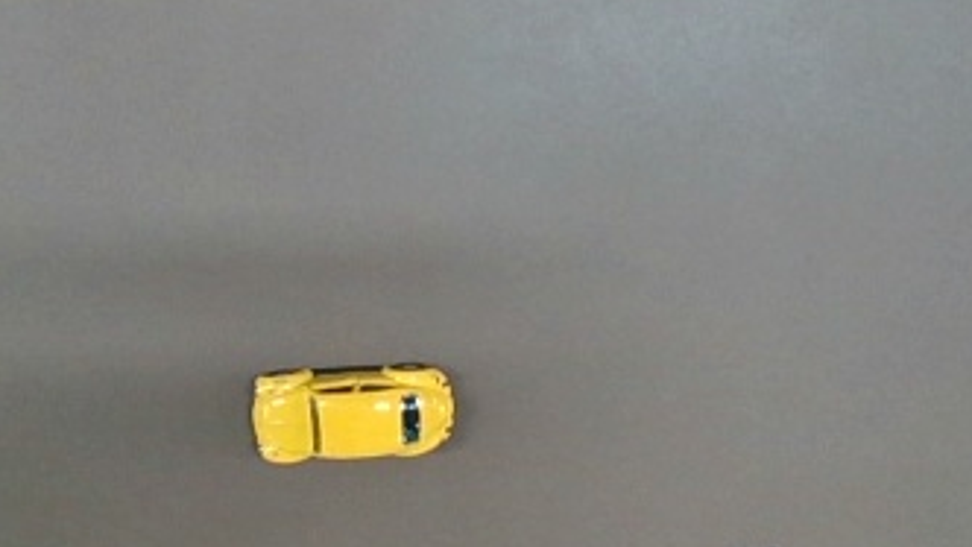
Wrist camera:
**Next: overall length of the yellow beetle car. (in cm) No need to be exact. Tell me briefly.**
Lengthwise, the yellow beetle car comes in at around 10 cm.

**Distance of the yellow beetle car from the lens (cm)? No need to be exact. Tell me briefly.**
The yellow beetle car appears at a camera distance of 58 cm.

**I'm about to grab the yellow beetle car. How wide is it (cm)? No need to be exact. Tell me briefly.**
For the yellow beetle car, the width is 5 cm.

